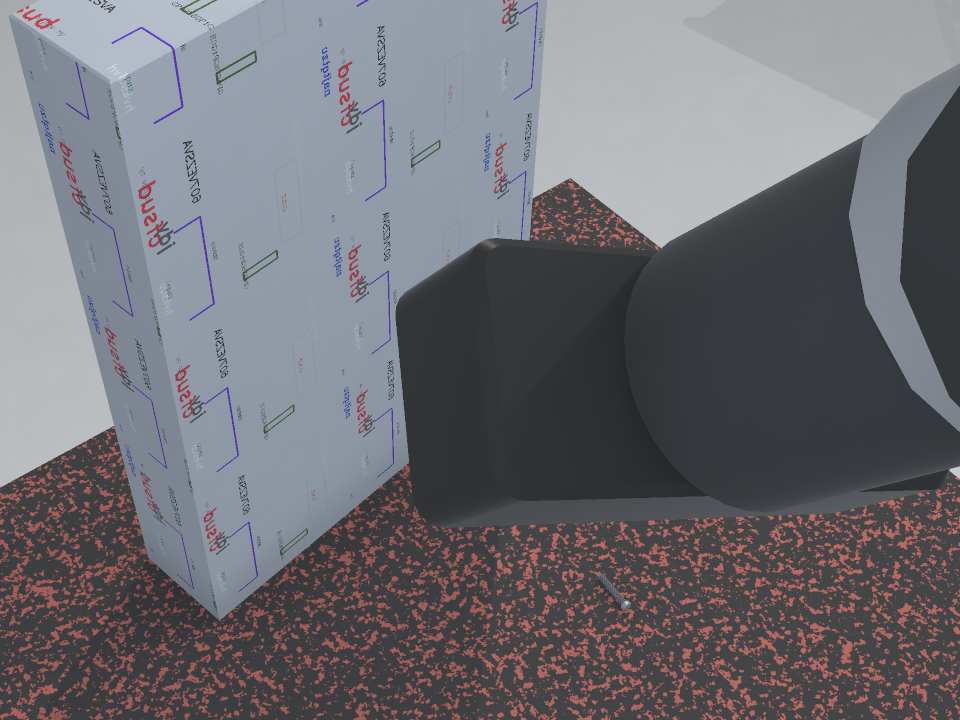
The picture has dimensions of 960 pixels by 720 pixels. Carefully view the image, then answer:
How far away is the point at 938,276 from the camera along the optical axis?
0.701ft

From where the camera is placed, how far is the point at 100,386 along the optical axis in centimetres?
169.2

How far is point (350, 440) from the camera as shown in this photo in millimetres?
639

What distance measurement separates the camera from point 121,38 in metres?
0.428

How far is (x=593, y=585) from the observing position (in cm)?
65.2

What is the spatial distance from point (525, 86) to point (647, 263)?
0.282 meters

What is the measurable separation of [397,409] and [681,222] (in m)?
1.314

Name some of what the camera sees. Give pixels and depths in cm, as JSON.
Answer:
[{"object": "bolt", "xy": [615, 593], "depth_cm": 64.6}]

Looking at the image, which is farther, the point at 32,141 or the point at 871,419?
the point at 32,141

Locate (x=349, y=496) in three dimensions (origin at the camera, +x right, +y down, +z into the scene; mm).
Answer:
(-62, 64, 667)

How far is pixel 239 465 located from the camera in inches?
22.76

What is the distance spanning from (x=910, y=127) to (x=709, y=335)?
2.47 inches

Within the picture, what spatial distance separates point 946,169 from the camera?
20.1 cm

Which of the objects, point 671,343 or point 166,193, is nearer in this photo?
point 671,343

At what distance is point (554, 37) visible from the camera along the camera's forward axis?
219.5cm

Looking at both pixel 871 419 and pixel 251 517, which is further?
pixel 251 517

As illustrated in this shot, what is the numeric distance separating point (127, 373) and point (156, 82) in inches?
5.76

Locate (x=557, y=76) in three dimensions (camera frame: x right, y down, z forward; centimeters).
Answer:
(11.7, -42.7, 212.8)
